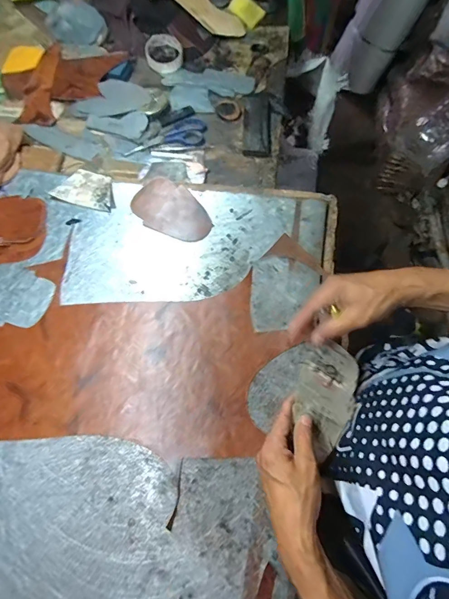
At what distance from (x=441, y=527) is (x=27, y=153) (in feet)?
2.772

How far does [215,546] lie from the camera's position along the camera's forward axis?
44.5cm

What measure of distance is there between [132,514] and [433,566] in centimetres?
35.1

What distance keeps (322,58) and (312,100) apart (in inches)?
4.19

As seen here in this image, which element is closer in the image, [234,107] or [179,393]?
[179,393]

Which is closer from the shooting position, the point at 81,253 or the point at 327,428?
the point at 327,428

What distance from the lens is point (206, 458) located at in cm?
48.4

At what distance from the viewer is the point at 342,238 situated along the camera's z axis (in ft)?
5.847

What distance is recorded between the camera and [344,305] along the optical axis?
0.417 metres

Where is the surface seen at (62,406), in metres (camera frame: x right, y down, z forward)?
(-0.234, 0.155, 0.510)

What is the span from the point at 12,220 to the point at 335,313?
0.575 m

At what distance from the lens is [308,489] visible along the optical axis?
35.3 cm

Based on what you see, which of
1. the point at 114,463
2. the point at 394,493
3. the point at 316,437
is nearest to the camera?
the point at 394,493

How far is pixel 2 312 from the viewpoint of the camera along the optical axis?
22.46 inches

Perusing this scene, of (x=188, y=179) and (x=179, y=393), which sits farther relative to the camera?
(x=188, y=179)

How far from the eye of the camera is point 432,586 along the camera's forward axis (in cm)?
24.9

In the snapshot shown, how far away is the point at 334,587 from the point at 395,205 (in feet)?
5.582

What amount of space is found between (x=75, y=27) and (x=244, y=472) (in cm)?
110.9

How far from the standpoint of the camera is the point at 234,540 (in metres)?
0.446

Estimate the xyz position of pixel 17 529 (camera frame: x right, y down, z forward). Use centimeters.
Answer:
(-26.8, 29.8, 45.8)

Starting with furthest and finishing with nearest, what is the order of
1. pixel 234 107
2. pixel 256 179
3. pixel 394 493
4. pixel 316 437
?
pixel 234 107, pixel 256 179, pixel 316 437, pixel 394 493

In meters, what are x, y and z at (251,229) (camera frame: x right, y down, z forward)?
(0.047, -0.121, 0.614)

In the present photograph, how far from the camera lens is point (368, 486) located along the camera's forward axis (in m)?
0.335
